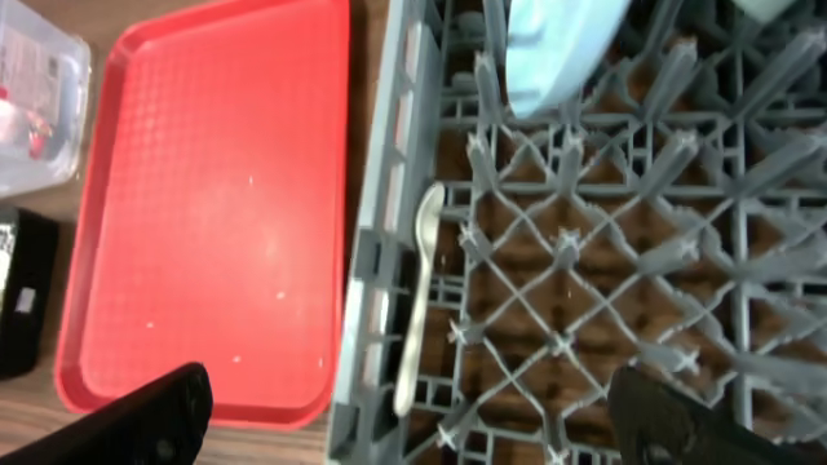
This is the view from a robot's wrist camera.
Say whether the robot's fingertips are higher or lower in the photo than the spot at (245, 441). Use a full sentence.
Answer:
In the photo, the robot's fingertips appear higher than the spot at (245, 441).
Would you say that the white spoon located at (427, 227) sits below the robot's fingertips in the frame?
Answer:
No.
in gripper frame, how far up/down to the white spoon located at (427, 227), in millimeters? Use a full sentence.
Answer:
The gripper's vertical error to the white spoon located at (427, 227), expressed in its own frame, is 49 millimeters down.
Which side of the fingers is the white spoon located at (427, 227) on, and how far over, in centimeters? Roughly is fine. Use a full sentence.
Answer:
In the left-right direction, the white spoon located at (427, 227) is displaced from the claw by 1 centimeter right.
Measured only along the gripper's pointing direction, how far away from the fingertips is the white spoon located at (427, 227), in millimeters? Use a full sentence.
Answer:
The fingertips would draw level with the white spoon located at (427, 227) after a forward move of 199 millimeters.
